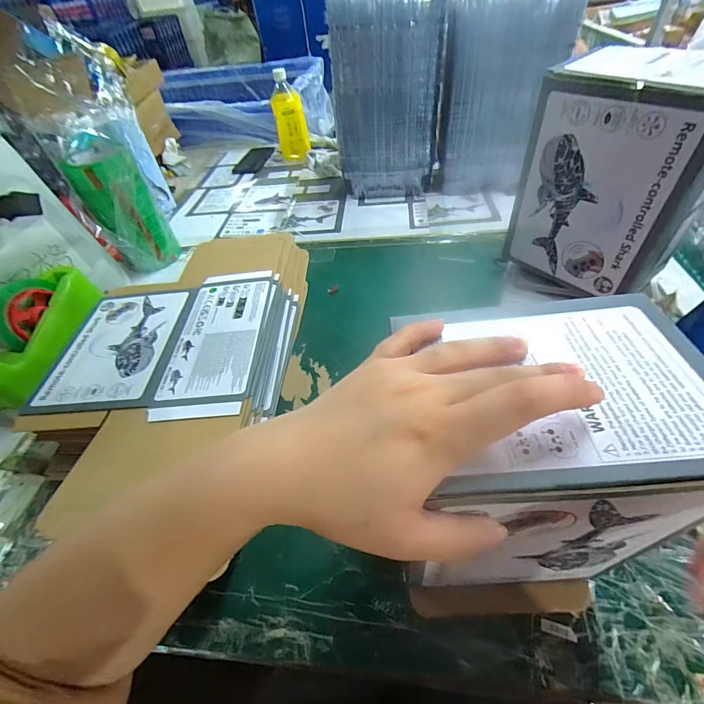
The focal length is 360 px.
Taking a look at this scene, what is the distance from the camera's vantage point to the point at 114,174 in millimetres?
551

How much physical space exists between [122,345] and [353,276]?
1.176 feet

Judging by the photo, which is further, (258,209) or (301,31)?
(301,31)

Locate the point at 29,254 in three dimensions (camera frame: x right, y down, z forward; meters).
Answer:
(-0.439, -0.132, 0.485)

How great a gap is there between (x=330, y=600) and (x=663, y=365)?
0.295 metres

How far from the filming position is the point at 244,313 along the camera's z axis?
17.87 inches

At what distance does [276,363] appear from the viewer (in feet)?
1.433

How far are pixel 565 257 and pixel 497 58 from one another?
421 mm

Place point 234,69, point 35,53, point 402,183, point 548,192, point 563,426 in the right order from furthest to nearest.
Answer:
1. point 234,69
2. point 402,183
3. point 35,53
4. point 548,192
5. point 563,426

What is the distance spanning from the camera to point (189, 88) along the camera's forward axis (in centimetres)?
149.5

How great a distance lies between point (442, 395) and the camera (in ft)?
0.486

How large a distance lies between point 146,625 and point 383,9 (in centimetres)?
78.5

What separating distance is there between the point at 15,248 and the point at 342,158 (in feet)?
1.871

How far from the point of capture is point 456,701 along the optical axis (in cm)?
34.3

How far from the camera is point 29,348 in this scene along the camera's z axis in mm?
457

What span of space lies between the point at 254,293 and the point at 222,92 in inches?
57.87

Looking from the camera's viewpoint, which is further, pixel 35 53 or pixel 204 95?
pixel 204 95

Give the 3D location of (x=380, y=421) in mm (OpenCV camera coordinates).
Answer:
(11, 28, 143)

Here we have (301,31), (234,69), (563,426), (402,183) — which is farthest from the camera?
(301,31)

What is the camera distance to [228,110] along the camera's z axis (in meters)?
1.073

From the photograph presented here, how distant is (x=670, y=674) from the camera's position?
0.254 meters

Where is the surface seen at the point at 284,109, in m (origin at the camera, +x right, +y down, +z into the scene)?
(-0.169, -0.605, 0.890)

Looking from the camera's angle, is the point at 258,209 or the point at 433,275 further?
the point at 258,209
